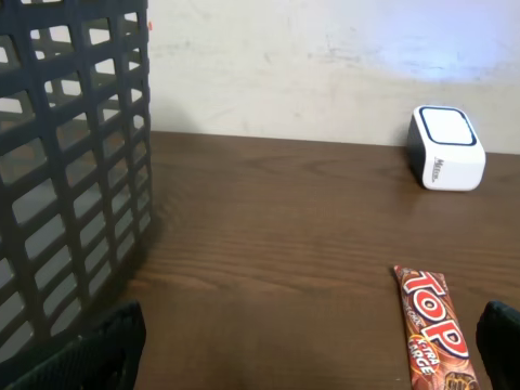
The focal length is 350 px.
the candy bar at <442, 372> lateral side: right
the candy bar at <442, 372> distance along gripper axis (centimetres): 9.9
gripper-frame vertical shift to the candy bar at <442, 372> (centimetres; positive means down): +15.1
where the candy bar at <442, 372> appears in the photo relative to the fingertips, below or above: below
